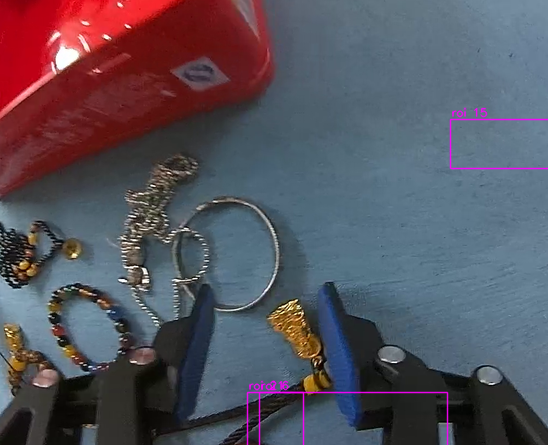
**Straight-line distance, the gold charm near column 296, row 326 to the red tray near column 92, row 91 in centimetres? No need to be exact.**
12

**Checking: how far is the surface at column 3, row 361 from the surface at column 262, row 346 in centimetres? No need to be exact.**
25

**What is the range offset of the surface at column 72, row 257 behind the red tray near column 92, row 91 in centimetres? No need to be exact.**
6

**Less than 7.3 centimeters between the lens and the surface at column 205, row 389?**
no

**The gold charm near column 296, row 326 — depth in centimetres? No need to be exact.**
13

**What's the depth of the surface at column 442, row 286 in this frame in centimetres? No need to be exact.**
12

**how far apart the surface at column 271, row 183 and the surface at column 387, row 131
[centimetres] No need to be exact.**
5

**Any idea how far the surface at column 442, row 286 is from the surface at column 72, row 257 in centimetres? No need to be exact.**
19

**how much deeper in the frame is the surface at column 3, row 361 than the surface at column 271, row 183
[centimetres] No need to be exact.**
6

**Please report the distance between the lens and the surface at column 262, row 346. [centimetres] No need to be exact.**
14

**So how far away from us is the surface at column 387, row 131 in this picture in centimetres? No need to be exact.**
12

